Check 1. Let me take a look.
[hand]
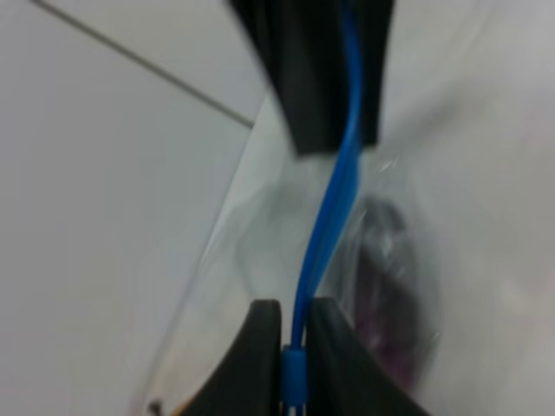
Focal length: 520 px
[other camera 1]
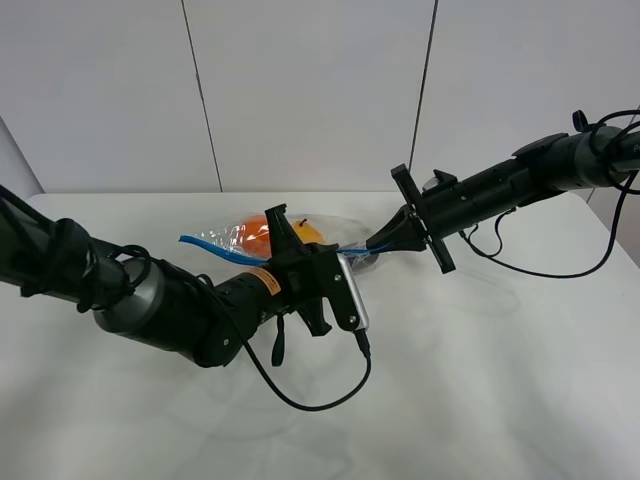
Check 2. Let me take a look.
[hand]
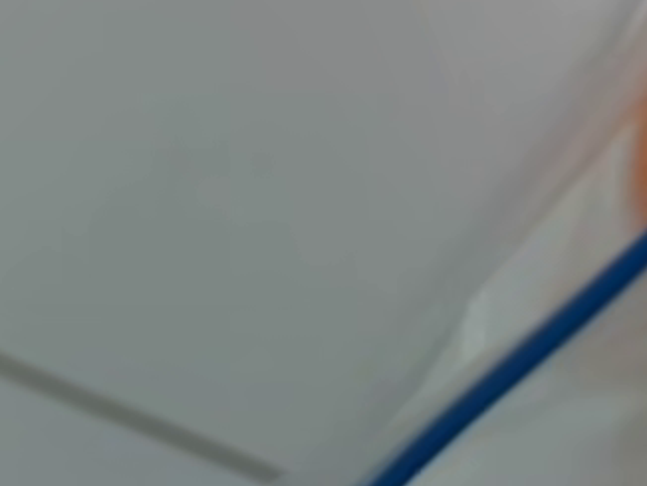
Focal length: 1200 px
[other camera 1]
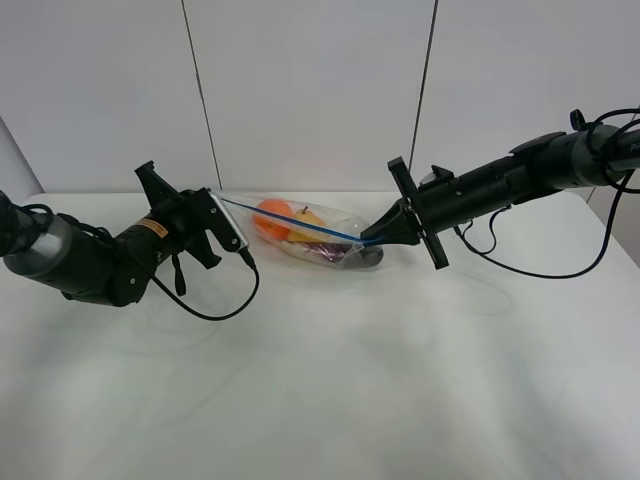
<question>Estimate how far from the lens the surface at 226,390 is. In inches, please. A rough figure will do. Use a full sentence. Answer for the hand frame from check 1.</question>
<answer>From the lens, the surface at 226,390 is about 3 inches away.</answer>
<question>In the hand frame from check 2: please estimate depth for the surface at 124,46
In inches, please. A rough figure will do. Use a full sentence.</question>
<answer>The photo places the surface at 124,46 at a depth of 14 inches.</answer>
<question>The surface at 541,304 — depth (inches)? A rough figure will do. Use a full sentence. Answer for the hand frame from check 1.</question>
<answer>The camera depth at the surface at 541,304 is 8 inches.</answer>
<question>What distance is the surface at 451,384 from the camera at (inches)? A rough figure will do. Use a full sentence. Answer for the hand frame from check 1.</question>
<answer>The photo places the surface at 451,384 at a depth of 8 inches.</answer>
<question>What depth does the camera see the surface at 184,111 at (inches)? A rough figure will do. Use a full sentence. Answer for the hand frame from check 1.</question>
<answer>The surface at 184,111 appears at a camera distance of 23 inches.</answer>
